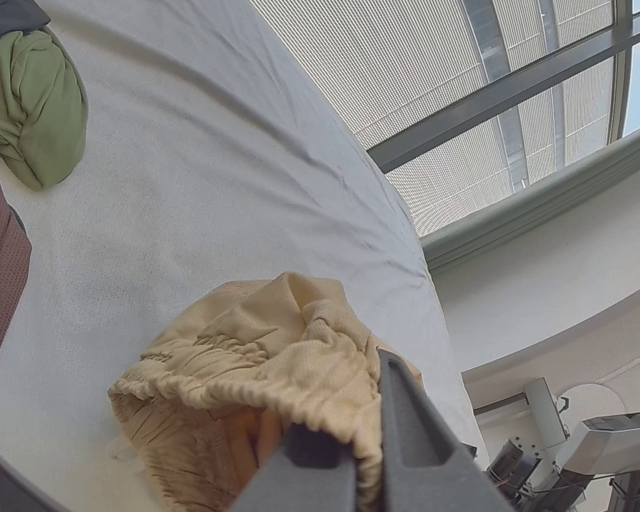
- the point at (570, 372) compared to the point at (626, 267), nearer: The point at (626, 267).
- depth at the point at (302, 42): 1.00 meters.
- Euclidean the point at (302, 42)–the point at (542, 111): 1.36 meters.
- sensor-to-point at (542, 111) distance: 1.21 meters.
